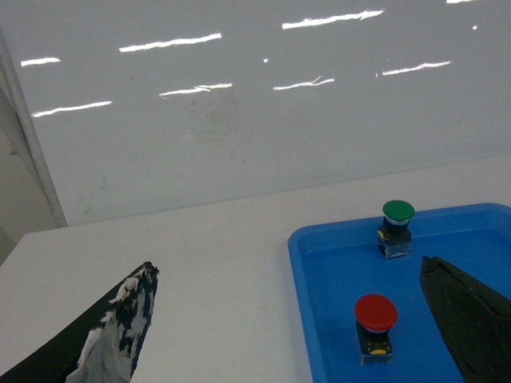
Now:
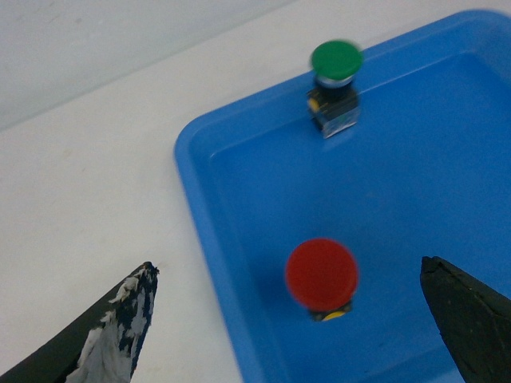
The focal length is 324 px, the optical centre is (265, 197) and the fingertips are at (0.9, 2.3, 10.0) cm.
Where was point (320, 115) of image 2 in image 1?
[384, 241]
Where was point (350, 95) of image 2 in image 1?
[406, 233]
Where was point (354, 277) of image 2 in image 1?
[394, 315]
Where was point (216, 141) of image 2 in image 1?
[314, 243]
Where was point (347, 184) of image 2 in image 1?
[398, 288]
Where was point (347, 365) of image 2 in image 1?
out of view
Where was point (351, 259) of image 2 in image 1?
[394, 307]
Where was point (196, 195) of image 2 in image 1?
[299, 268]
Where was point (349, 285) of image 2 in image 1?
[391, 318]
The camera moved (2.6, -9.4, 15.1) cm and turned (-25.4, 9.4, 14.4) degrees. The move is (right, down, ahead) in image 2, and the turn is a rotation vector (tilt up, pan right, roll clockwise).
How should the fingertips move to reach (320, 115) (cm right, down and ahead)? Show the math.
In image 1: (384, 241)
Lens distortion: small
Without the rotation = (384, 241) rotated by (25.4, -9.4, -14.4) degrees = (320, 71)
Disparity in y = 71 - 115 = -44 px
Pixels from centre = 71 - 197 = -126 px
Depth = (focal length × move down - pixels from centre × move ahead) / disparity = (324 × (-9.4) - (-126) × 15.1) / (-44) = (-3045.6 - (-1902.6)) / (-44) = -1143 / (-44) = 26.0 cm
Right of the camera = (x - centre x) × depth / focal length = (320 - 265) × 26.0 / 324 = 4.4 cm
Down from the camera = (y - centre y) × depth / focal length = (115 - 197) × 26.0 / 324 = -6.6 cm
Offset = (right, down, depth) - fingertips = (4.4, -6.6, 26.0) - (0.9, 2.3, 10.0) = (3.5, -8.9, 16.0) cm
Would the fingertips close on that exact spot? no
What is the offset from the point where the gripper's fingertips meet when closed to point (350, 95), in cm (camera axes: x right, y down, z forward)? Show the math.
In image 1: (406, 233)
Lens distortion: small
Without the rotation = (406, 233) rotated by (25.4, -9.4, -14.4) degrees = (340, 57)
Disparity in y = 57 - 95 = -38 px
Pixels from centre = 57 - 197 = -140 px
Depth = (focal length × move down - pixels from centre × move ahead) / disparity = (324 × (-9.4) - (-140) × 15.1) / (-38) = (-3045.6 - (-2114)) / (-38) = -931.6 / (-38) = 24.5 cm
Right of the camera ≈ 6.5 cm
Down from the camera ≈ -7.8 cm
Offset = (right, down, depth) - fingertips = (6.5, -7.8, 24.5) - (0.9, 2.3, 10.0) = (5.6, -10.1, 14.5) cm
Would the fingertips close on that exact spot? no
